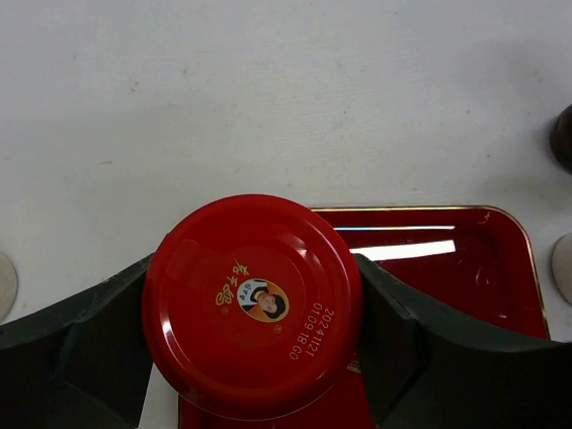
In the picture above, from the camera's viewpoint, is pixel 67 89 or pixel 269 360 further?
pixel 67 89

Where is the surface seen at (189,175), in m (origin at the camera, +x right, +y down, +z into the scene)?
(-0.073, -0.029, 0.296)

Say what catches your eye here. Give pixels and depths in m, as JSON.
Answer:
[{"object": "red tray", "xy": [459, 274], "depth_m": 0.288}, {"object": "red-capped bottle", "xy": [253, 305], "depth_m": 0.114}]

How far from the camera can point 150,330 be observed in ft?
0.36

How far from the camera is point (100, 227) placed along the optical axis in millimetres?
279

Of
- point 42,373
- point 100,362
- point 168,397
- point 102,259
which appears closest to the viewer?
point 42,373

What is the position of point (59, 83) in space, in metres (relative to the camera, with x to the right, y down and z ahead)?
(-0.183, -0.106, 0.309)

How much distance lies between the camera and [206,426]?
0.794 feet

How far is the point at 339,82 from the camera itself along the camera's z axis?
32.9 cm

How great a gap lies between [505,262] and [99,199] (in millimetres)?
300

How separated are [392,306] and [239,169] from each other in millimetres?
221

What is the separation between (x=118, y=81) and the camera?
0.31m

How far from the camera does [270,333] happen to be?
0.11 m

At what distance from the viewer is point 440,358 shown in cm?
7.0

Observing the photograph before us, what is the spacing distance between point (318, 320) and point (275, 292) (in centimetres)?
1.5

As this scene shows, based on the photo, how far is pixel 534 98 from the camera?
0.34 m

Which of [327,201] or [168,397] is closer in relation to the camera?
[168,397]

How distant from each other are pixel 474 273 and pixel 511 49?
20.8 centimetres
